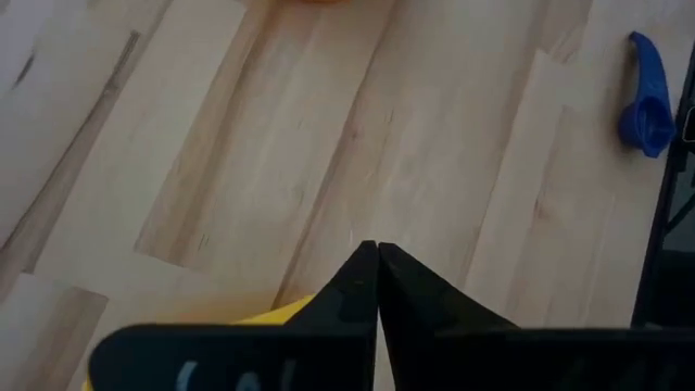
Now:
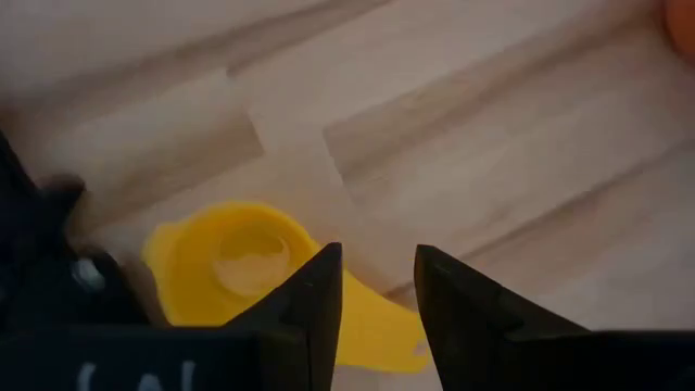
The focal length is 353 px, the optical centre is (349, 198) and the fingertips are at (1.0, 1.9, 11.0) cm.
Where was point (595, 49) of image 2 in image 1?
[266, 43]
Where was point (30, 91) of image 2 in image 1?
out of view
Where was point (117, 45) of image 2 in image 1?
out of view
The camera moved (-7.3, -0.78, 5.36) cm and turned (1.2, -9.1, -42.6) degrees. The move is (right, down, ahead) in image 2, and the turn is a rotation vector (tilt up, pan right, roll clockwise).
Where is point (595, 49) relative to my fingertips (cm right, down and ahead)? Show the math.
Match in image 1: (266, 43)
Lens distortion: small
Corrected for the turn = (266, 43) rotated by (-1.2, 9.1, 42.6) degrees = (441, 56)
Disparity in x = 441 − 595 = -154 px
Pixels from centre = 441 − 349 = 92 px
Depth = (focal length × move right − pixels from centre × move ahead) / disparity = (353 × (-7.3) − 92 × 5.36) / (-154) = (-2576.9 − 493.12) / (-154) = -3070.02 / (-154) = 19.9 cm
Right of the camera ≈ 14.1 cm
Down from the camera ≈ -8.6 cm
From the fingertips = (right, down, depth) − fingertips = (14.1, -8.6, 19.9) − (1.0, 1.9, 11.0) = (13.1, -10.5, 8.9) cm
Between the fingers? no
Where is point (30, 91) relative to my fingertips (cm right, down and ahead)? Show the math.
Match in image 1: out of view, so can't triangulate
Estimated depth ≈ 15.6 cm
Right of the camera ≈ -14.3 cm
Down from the camera ≈ -4.8 cm
From the fingertips = (right, down, depth) − fingertips = (-14.3, -4.8, 15.6) − (1.0, 1.9, 11.0) = (-15.3, -6.7, 4.6) cm
Between the fingers? no
